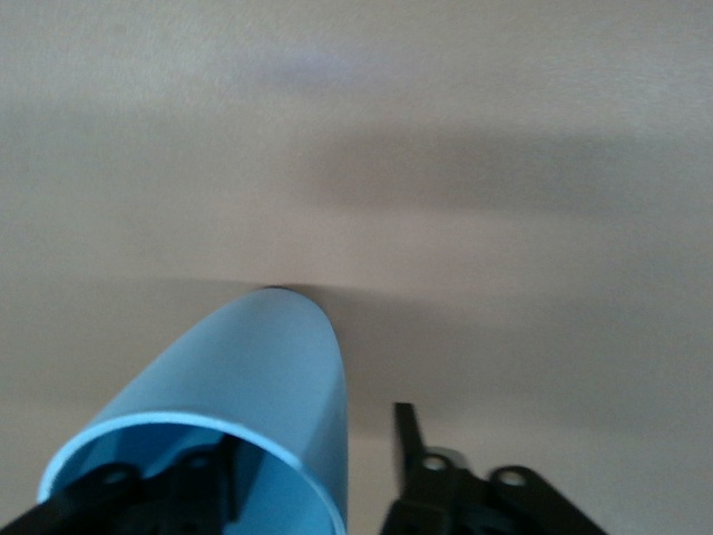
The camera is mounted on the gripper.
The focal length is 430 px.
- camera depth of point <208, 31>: 164 millimeters
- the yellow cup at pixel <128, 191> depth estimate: not in this picture
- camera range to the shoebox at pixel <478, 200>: not in the image
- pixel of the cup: <262, 385>
